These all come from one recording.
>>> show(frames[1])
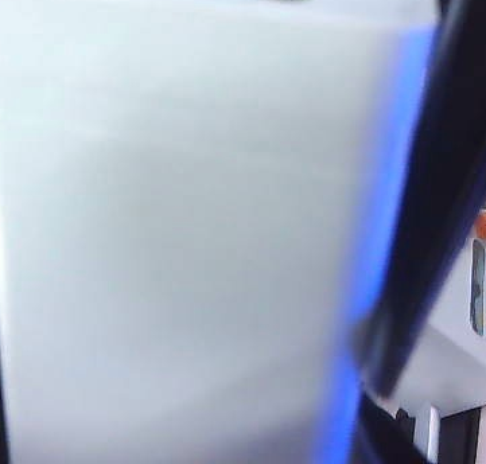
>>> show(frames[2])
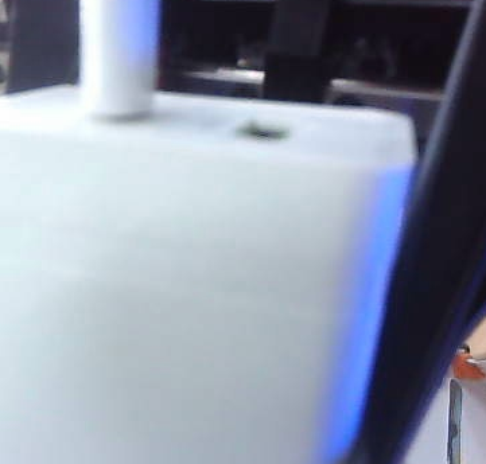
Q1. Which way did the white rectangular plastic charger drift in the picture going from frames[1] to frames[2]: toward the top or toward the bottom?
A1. Toward the bottom

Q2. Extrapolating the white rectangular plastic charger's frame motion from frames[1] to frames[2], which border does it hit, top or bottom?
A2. Bottom

